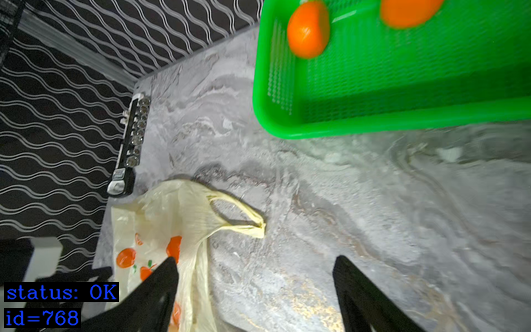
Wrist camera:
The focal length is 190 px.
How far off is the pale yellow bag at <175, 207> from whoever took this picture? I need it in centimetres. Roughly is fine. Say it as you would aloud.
forty centimetres
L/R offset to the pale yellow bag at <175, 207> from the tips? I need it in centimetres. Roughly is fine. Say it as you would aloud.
left eighteen centimetres
